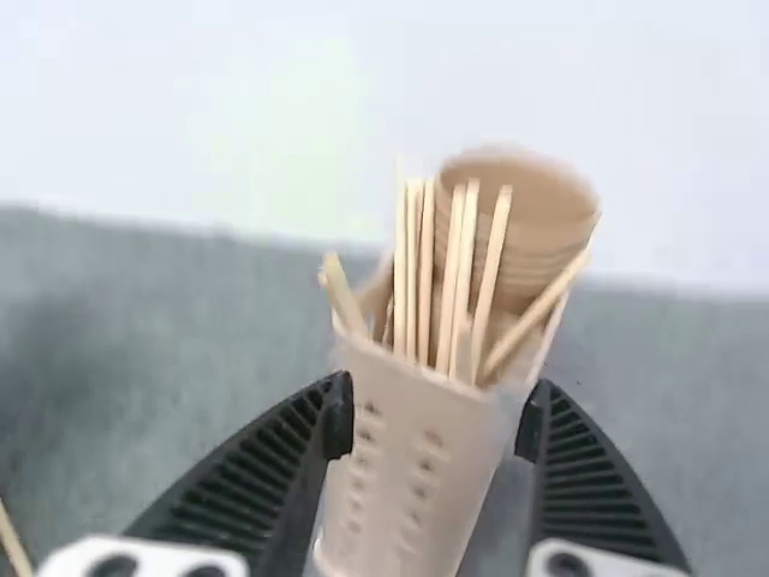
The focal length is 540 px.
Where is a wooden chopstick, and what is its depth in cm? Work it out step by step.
Pixel: (535, 313)
Endpoints: (483, 372), (587, 252)
Apparent span = sqrt((587 - 483)**2 + (372 - 252)**2) = 159 px
Actual span ~ 6.9 cm
Depth = focal length * actual span / apparent span = 540 * 6.9 / 159 = 23.4 cm
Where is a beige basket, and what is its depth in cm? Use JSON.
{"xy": [434, 435], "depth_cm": 19.5}
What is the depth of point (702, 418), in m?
0.404
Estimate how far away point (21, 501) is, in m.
0.285
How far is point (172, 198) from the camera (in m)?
0.501
